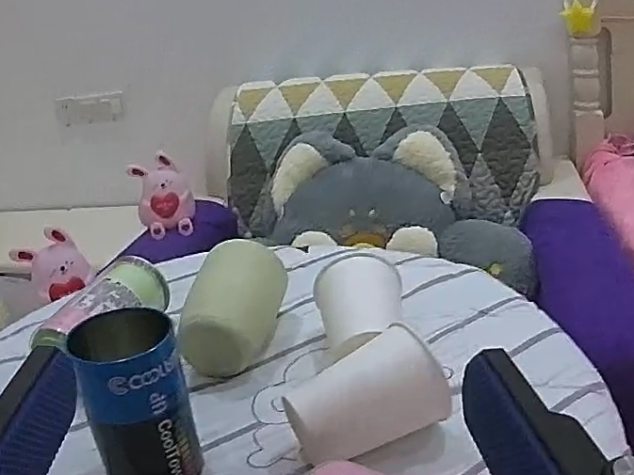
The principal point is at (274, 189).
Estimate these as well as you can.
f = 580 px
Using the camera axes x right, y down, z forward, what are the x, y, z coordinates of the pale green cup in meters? (-0.026, 0.086, 0.423)
